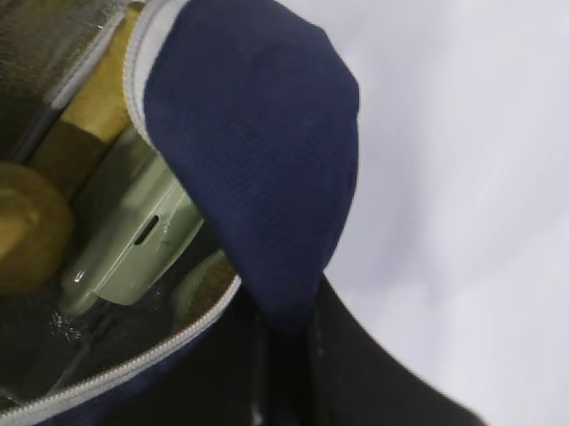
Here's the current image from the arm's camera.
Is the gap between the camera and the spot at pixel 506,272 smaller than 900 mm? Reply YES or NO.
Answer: YES.
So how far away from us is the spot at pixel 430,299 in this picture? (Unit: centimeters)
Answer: Maybe 34.7 cm.
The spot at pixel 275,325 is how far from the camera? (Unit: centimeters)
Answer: Estimated at 9.5 cm.
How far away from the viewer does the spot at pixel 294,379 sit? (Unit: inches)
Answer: I'd estimate 3.7 in.
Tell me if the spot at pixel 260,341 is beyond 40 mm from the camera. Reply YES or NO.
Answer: YES.
